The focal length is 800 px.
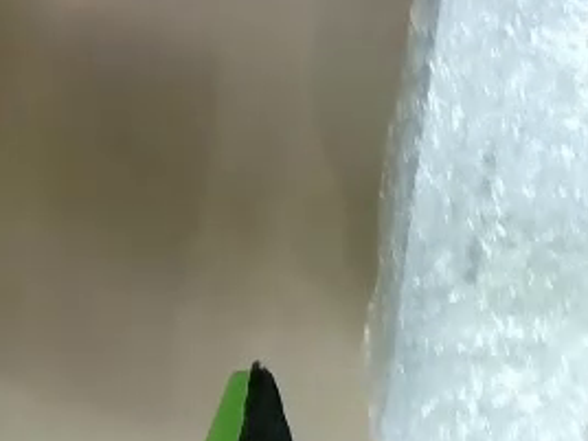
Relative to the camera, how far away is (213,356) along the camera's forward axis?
266 mm

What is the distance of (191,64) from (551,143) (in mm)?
120

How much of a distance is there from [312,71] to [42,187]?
97 mm

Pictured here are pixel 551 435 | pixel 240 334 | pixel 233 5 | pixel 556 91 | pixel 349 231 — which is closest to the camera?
pixel 556 91

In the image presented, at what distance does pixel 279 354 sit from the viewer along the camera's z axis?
10.31 inches

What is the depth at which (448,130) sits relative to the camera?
148 millimetres

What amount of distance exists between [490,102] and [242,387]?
68 mm

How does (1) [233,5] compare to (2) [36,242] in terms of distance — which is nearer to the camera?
(1) [233,5]

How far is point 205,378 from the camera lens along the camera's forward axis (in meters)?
0.270

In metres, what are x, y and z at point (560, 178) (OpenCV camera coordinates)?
(0.051, -0.008, 0.146)

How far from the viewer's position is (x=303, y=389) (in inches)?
10.47

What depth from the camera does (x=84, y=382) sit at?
279 millimetres

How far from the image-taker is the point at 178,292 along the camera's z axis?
0.259m

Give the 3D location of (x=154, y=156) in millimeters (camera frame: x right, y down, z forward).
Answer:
(-43, -19, 241)

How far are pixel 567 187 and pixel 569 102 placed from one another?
1.7cm

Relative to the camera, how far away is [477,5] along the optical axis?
0.137 meters

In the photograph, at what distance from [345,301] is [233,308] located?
1.44 inches

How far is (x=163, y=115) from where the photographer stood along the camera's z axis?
0.236 m

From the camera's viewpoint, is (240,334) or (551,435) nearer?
(551,435)

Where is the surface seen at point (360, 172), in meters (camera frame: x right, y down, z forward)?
(0.020, -0.014, 0.233)

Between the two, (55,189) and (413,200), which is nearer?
(413,200)

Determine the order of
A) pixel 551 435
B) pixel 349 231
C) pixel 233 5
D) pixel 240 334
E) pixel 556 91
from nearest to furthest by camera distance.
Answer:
1. pixel 556 91
2. pixel 551 435
3. pixel 233 5
4. pixel 349 231
5. pixel 240 334

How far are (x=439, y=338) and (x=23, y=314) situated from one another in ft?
0.547
